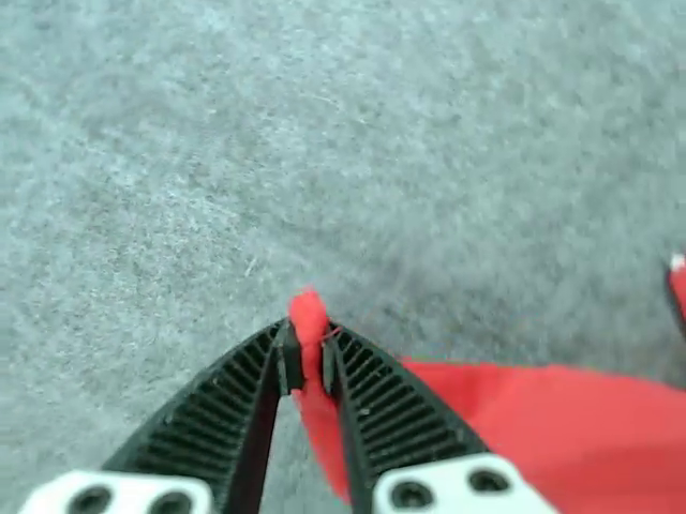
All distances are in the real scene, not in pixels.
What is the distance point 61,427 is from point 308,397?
0.10 meters

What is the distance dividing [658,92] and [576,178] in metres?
0.04

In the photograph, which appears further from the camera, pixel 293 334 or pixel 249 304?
pixel 249 304

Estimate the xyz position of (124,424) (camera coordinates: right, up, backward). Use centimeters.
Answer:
(-7.1, -5.8, -16.7)

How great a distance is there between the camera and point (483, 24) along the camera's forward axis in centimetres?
17.1

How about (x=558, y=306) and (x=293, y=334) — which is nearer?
(x=293, y=334)

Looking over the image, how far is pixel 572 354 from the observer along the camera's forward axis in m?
0.17

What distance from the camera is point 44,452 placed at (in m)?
0.17

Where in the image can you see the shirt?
(515, 428)

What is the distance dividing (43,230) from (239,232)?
0.219 ft

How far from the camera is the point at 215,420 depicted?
9.0cm

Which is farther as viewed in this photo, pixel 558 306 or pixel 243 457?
pixel 558 306

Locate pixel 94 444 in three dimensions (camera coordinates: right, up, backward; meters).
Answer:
(-0.081, -0.065, -0.166)

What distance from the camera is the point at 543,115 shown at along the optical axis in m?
0.17

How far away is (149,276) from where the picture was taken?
168 millimetres

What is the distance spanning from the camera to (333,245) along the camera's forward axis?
0.556 ft

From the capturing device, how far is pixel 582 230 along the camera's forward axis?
6.75 inches
